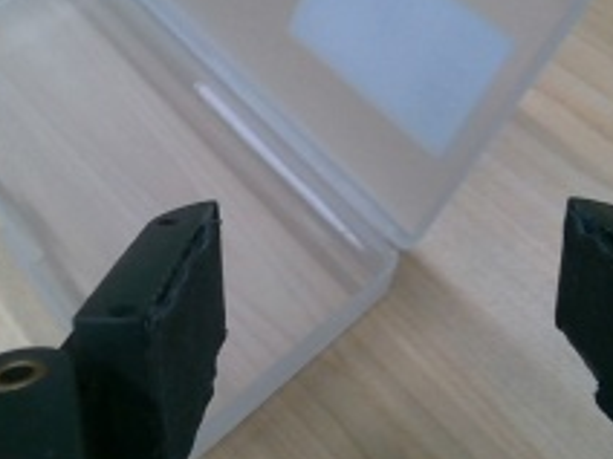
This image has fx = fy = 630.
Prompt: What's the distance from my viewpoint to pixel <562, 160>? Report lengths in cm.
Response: Looks like 18.4 cm.

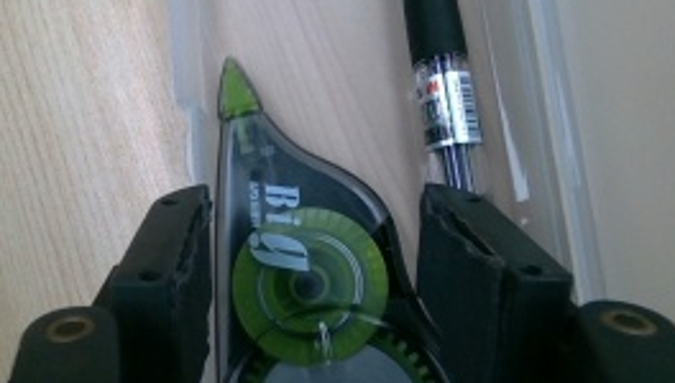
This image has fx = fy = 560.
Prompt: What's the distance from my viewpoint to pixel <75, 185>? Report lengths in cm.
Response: Looks like 12.7 cm.

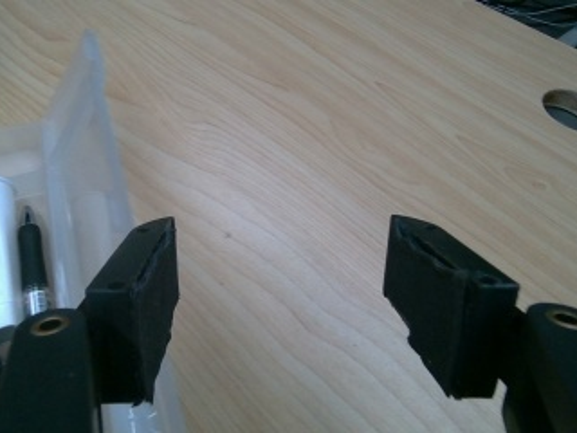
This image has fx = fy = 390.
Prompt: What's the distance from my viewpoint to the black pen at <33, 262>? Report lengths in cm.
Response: Looks like 19.3 cm.

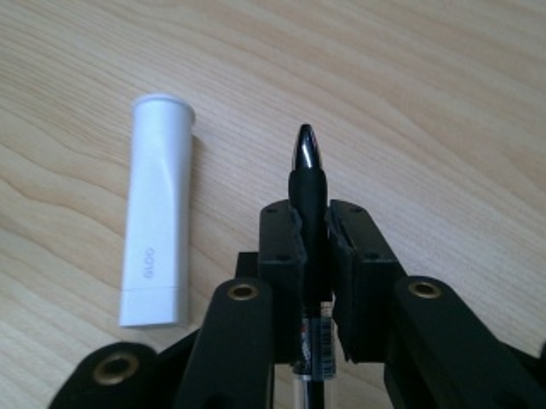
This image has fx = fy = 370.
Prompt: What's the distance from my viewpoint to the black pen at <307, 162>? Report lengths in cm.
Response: Looks like 10.5 cm.

